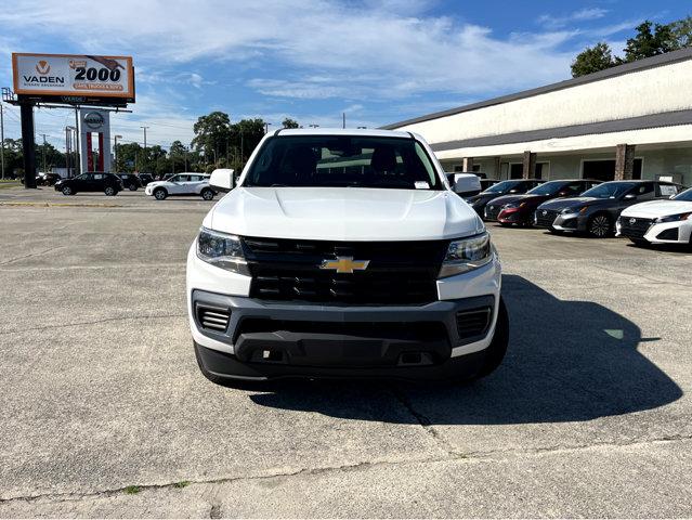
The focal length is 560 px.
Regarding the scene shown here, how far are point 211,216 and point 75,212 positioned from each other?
18801 mm

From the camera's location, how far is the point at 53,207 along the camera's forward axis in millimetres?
23234

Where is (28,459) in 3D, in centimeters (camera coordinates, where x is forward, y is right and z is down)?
(284, -160, 101)

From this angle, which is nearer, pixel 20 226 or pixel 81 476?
pixel 81 476

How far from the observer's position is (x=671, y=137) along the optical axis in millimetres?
20125

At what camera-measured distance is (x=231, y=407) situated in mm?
3494

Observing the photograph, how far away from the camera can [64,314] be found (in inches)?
226

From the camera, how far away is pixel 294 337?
3008 mm

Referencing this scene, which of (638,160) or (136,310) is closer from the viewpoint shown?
(136,310)

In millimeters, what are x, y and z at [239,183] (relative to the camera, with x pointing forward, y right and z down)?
(4523, -851, -612)

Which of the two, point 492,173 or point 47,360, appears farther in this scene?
point 492,173

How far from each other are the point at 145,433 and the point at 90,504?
2.19ft

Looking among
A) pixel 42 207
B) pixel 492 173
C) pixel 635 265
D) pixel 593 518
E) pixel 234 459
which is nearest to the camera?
pixel 593 518

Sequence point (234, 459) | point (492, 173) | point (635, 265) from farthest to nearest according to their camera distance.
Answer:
1. point (492, 173)
2. point (635, 265)
3. point (234, 459)

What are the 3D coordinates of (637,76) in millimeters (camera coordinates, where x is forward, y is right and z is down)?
(23797, 12294, -7746)

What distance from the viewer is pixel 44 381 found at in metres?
3.87

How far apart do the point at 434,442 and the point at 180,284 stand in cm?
512

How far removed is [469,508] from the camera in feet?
8.12

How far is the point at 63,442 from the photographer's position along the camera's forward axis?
3.02 metres

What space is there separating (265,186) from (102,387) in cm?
185

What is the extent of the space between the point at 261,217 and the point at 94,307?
367 centimetres

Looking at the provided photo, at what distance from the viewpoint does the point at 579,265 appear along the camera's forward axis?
30.7 feet

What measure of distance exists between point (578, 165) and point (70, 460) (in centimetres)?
3061
